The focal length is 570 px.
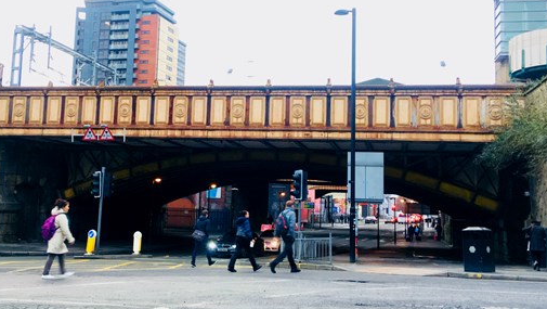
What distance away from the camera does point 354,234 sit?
18.4 metres

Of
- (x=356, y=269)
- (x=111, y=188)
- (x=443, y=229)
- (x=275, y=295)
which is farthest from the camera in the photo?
(x=443, y=229)

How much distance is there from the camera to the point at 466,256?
15029 mm

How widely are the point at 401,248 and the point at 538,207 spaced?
1577cm

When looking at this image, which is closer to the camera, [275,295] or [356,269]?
[275,295]

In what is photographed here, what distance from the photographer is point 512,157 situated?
21542mm

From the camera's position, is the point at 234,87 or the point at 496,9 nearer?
the point at 234,87

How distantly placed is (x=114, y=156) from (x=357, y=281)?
21.6m

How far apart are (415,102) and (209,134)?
8495 mm

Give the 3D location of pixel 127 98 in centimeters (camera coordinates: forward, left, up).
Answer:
(2458, 631, 243)

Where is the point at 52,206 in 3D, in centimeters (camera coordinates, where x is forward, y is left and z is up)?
(2985, 1153, -271)

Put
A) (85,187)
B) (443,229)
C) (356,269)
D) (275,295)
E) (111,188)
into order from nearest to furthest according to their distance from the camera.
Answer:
(275,295) → (356,269) → (111,188) → (85,187) → (443,229)

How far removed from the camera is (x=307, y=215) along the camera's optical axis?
78700 mm

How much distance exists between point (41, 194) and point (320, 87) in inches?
615

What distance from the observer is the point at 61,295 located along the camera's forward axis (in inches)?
353

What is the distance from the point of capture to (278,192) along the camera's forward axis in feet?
198

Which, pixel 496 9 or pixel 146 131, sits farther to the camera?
pixel 496 9

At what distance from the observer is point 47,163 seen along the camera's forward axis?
29.4 metres

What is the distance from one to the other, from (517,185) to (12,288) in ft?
69.9

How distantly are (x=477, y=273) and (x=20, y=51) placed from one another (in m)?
27.8

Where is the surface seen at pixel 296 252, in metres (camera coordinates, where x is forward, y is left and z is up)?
(17.43, -0.70, -2.99)

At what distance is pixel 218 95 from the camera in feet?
78.2

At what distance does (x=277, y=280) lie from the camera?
38.9ft
